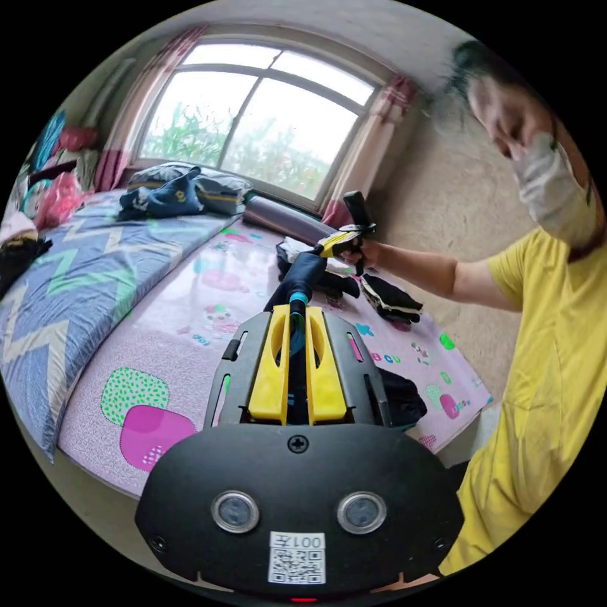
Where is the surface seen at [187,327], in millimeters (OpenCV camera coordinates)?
(-361, 60, 469)

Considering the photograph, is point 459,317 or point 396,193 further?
point 396,193

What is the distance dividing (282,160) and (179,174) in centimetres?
133.5

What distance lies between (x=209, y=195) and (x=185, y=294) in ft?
3.564

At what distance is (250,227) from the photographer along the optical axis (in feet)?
4.812

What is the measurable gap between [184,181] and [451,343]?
7.281ft

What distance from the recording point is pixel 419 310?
3.814 feet

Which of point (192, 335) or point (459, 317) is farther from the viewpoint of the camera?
point (459, 317)

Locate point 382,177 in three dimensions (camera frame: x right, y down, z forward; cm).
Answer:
(102.3, -175.9, 190.2)

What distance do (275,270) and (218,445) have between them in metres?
0.968

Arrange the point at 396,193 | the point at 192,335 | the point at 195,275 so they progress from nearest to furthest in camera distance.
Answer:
1. the point at 192,335
2. the point at 195,275
3. the point at 396,193

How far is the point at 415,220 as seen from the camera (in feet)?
4.923

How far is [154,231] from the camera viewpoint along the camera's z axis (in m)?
0.688

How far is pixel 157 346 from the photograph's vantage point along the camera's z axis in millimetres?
378

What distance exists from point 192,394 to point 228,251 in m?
0.821

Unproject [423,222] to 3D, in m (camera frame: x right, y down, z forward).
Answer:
(1.133, -0.823, 1.397)

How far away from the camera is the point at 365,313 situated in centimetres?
102.0

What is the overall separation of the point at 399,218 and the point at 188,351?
7.172 ft

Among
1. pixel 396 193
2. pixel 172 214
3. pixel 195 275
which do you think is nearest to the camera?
pixel 195 275

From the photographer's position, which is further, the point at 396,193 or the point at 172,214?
the point at 396,193

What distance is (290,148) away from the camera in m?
1.763

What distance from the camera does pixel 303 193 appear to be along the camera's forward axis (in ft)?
7.036

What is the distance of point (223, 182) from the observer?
1168 millimetres
